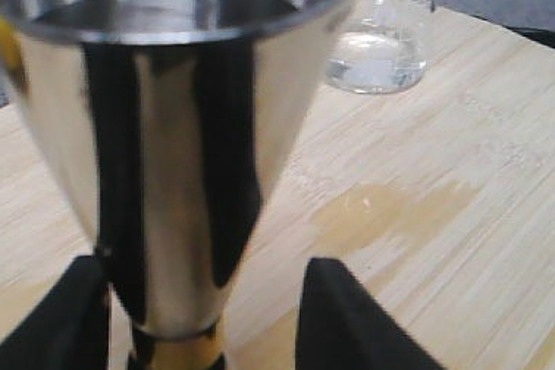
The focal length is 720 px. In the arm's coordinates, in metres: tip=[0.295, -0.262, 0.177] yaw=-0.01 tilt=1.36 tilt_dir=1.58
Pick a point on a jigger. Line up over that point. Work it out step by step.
Jigger: pixel (165, 72)
Going straight down, the gripper lands at: (206, 306)
Error right in the image ≈ -0.003 m
Error up in the image ≈ -0.024 m, ignoring height (the point only appears above the landing spot because of the viewpoint)
Image right, in the arm's axes = (cos(yaw), sin(yaw)) = (cos(-0.01), sin(-0.01)) = (1.000, -0.010)
Image up, in the arm's axes = (-sin(yaw), cos(yaw)) = (0.010, 1.000)
Move = error right × image right + error up × image up = -0.003 × (1.000, -0.010) + (-0.024) × (0.010, 1.000) = (-0.003, -0.024) m
Goal = tip + move = (0.295, -0.262) + (-0.003, -0.024) = (0.292, -0.286) m
Distance to move = √((-0.003)² + (-0.024)²) = 0.024 m
Lined up before moving (within 0.02 m)? 0.024 ≥ 0.02, so no
